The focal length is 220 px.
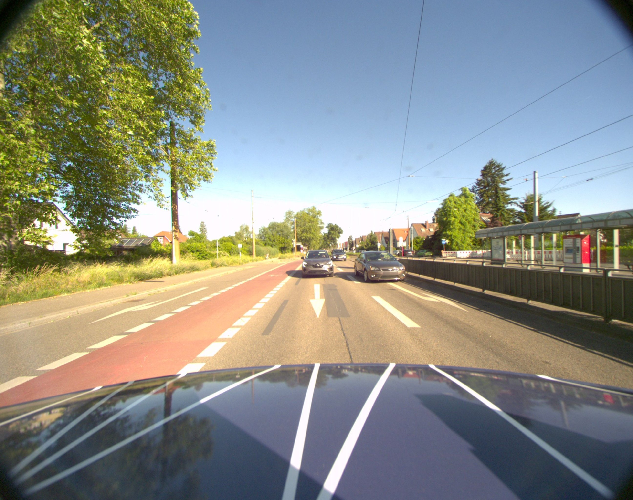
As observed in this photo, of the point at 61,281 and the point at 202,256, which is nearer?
the point at 61,281

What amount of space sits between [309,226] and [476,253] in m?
51.3

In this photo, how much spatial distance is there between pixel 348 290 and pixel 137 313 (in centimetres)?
690

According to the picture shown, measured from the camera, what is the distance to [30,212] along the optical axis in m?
7.90

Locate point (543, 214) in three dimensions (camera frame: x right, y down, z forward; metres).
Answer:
(46.19, -7.73, 45.54)

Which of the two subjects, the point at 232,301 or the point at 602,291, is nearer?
the point at 602,291

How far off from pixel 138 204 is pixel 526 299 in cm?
1591

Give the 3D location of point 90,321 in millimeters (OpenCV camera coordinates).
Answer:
(-6007, 1819, 5878)

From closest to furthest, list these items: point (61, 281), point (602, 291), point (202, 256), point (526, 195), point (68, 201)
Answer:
point (602, 291) < point (61, 281) < point (68, 201) < point (202, 256) < point (526, 195)

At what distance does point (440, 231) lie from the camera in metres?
41.3

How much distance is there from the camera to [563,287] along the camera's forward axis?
4.52m

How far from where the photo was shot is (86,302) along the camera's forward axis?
754cm

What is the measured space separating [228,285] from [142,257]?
18.8 metres

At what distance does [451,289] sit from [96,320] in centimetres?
1106

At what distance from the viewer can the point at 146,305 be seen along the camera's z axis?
7.44m

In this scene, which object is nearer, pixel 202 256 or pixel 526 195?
pixel 202 256

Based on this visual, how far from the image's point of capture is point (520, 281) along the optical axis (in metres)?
5.52

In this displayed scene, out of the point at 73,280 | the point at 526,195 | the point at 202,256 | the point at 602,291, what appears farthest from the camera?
the point at 526,195

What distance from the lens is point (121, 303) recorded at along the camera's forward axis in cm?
754

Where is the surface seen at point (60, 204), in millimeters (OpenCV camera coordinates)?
(-14456, -2666, 12506)

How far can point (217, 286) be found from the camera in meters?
11.3

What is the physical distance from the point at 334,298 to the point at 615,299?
598 centimetres

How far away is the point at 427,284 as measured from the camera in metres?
9.52
